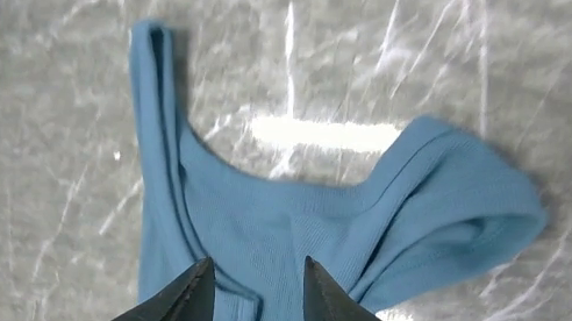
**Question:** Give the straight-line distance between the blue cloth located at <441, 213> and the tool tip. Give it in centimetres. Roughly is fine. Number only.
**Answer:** 11

